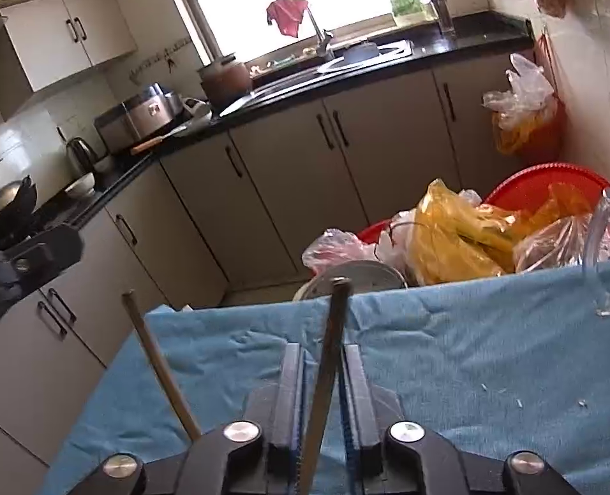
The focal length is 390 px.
Question: Find the depth of point (404, 93). Tell me briefly.
Answer: Roughly 44.8 in.

Question: Estimate the distance from the camera to point (150, 244). Tell me briefly.
Answer: I'd say 55.6 in.

Question: How do point (247, 355) and point (217, 220) compare, which is closer to the camera? Tell me briefly.
Answer: Point (247, 355) is closest.

Question: what depth is point (582, 34) at
Tell me briefly.
Answer: Approximately 22.0 in.

